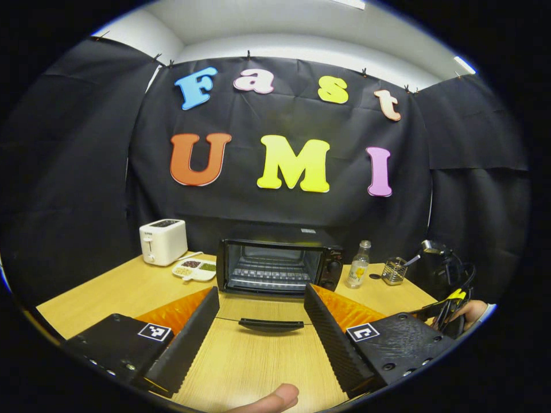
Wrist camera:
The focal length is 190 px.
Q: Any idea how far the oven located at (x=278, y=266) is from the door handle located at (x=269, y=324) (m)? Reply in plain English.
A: Somewhere around 0.297m.
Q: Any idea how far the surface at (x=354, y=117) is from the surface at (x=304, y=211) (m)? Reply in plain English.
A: Somewhere around 0.640m.
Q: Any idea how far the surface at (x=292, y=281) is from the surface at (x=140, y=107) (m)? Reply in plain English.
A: Somewhere around 1.212m.
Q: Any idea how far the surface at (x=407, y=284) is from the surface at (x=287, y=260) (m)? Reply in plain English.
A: Somewhere around 0.501m.
